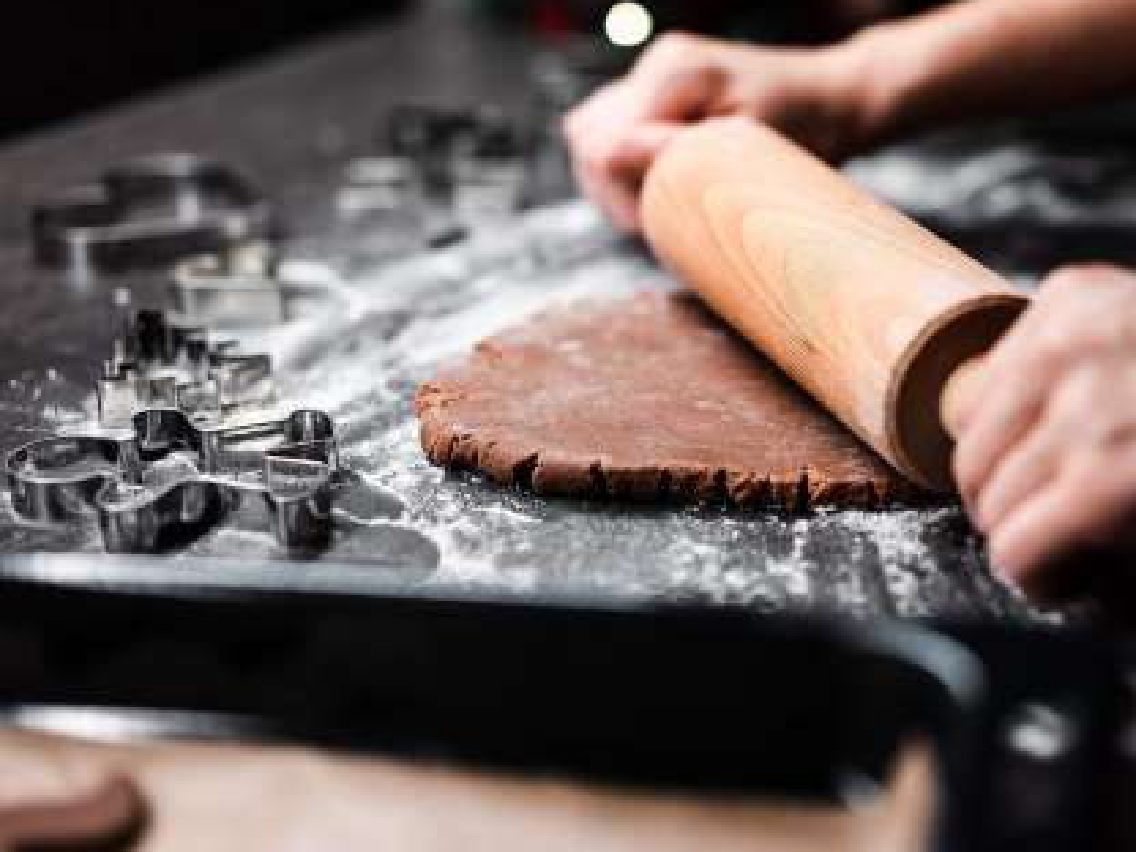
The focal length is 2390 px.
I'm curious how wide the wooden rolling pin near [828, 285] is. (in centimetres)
Around 7.1 centimetres across.
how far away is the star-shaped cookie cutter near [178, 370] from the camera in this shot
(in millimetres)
The camera is 946 millimetres from the star-shaped cookie cutter near [178, 370].
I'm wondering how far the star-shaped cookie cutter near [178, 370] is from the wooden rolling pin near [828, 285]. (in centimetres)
I get 26.6 centimetres.
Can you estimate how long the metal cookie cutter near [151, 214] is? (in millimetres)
Somewhere around 113 millimetres.
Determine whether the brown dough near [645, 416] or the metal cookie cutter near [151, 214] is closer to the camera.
The brown dough sits closer.
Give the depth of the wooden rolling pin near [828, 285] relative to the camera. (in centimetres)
Depth: 86.8 centimetres.
